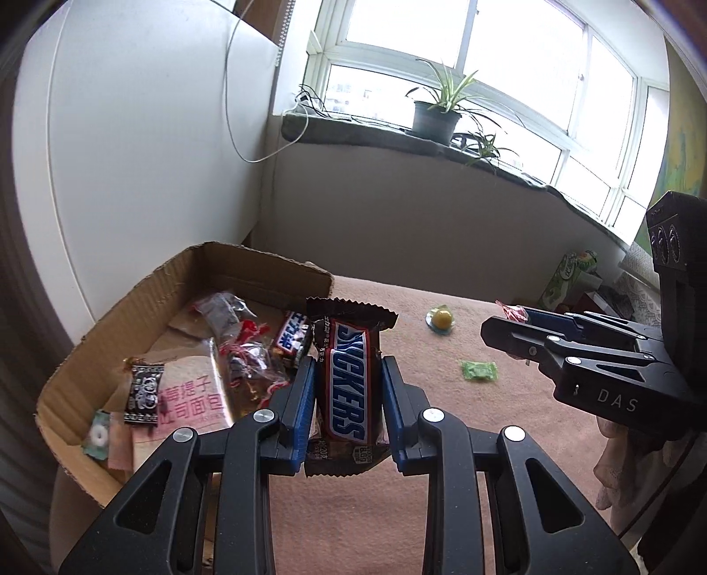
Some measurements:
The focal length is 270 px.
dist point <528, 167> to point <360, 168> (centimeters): 137
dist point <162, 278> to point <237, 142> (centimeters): 38
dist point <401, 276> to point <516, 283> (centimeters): 47
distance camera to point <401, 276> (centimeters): 87
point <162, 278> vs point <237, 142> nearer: point <162, 278>
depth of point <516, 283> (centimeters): 90
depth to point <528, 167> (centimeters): 132
